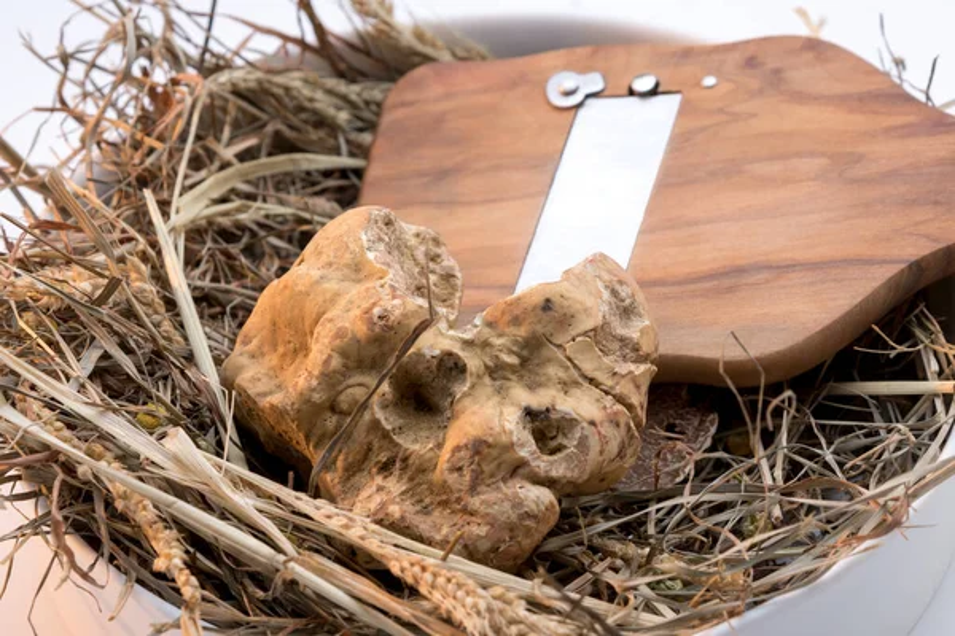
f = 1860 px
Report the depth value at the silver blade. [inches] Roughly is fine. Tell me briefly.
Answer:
Approximately 20 inches.
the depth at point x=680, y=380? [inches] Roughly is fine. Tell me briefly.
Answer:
Estimated at 19 inches.
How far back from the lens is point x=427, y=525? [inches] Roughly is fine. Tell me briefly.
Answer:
Around 16 inches.
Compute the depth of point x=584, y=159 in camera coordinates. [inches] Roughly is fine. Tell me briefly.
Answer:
Looks like 20 inches.
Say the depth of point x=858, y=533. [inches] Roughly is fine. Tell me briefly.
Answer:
16 inches from the camera.
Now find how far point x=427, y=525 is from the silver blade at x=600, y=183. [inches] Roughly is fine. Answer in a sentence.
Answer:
My estimate is 5 inches.
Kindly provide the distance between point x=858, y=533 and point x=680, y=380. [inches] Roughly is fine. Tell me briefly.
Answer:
About 3 inches apart.
